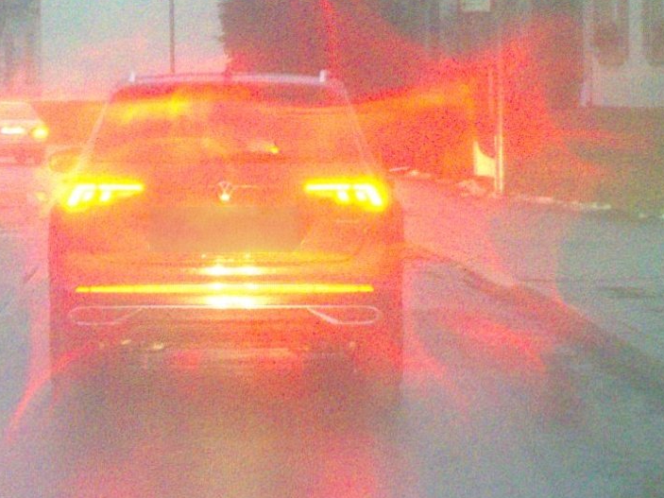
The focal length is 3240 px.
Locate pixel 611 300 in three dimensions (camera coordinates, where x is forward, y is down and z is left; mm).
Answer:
(22084, 355, -1912)

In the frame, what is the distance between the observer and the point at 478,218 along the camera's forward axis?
15.5 meters

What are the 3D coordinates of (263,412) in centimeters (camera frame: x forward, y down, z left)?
(1543, 77, 33)

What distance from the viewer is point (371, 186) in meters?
15.6

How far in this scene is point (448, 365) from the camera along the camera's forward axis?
1546 centimetres

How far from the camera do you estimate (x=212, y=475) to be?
611 inches

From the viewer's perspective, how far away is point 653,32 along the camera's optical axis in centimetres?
5653

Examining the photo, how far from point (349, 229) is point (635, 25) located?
4273cm

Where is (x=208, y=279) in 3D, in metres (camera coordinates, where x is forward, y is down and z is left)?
(15.51, 0.14, 0.59)

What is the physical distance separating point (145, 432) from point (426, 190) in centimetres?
176

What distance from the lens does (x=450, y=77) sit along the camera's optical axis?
68.5 meters

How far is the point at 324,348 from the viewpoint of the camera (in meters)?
15.5

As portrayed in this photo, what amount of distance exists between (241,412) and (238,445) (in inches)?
6.8

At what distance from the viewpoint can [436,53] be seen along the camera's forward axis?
2698 inches

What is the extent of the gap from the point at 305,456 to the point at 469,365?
35.5 inches

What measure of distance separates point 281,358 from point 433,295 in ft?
2.57

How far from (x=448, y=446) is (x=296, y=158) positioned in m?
1.87

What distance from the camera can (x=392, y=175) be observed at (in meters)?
15.6
